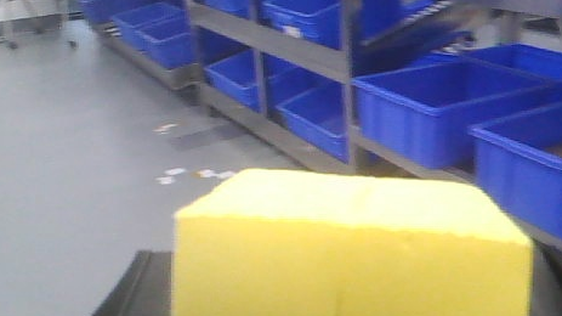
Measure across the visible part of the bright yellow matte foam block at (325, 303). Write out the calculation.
Real span ~ 5.0 cm
Opposite edges: (171, 303), (528, 303)
Apparent span = 528 - 171 = 357 px
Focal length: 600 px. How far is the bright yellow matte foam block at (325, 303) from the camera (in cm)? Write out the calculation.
Distance = focal length * real span / apparent span = 600 * 5.0 / 357 = 8.4 cm
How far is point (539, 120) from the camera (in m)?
1.408
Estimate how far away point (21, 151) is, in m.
2.946
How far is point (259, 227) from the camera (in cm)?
8.4
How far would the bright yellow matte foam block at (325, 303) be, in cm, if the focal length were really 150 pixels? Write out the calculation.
Distance = focal length * real span / apparent span = 150 * 5.0 / 357 = 2.1 cm
